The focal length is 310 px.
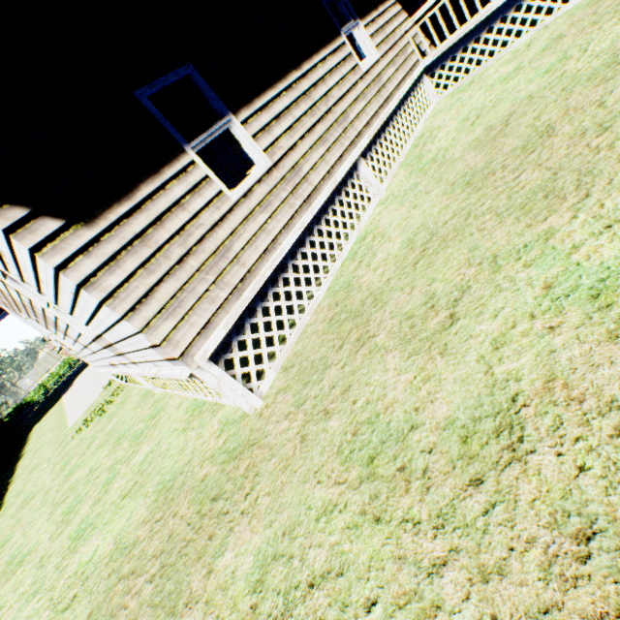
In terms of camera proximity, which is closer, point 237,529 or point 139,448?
point 237,529

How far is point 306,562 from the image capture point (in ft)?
7.17

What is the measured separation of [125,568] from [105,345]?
3.34 meters

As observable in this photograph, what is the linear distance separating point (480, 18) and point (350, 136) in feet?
16.1

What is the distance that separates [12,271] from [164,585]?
4181mm

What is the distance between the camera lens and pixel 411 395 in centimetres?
256

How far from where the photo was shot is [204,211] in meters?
3.96

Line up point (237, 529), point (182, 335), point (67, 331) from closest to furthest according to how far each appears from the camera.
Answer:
point (237, 529) < point (182, 335) < point (67, 331)

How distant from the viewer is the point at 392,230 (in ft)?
16.5

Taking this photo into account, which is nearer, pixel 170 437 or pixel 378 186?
pixel 170 437

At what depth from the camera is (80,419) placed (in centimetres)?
1292

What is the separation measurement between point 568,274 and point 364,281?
7.97 ft

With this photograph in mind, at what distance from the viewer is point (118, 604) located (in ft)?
10.6

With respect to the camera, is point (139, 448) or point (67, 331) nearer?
point (139, 448)

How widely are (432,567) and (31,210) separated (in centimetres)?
417

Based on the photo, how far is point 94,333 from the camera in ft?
15.9

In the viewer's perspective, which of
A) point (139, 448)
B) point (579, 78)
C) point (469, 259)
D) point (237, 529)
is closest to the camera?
point (237, 529)

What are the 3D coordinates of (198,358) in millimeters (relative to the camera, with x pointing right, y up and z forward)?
(-1273, -557, 3527)

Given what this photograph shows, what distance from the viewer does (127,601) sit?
318 cm

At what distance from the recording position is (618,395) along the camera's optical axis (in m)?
1.66

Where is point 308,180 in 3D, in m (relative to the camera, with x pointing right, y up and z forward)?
(-0.02, 2.18, 5.21)

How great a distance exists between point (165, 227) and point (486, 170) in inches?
169

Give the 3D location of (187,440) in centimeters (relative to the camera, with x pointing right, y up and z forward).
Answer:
(-190, -202, 481)
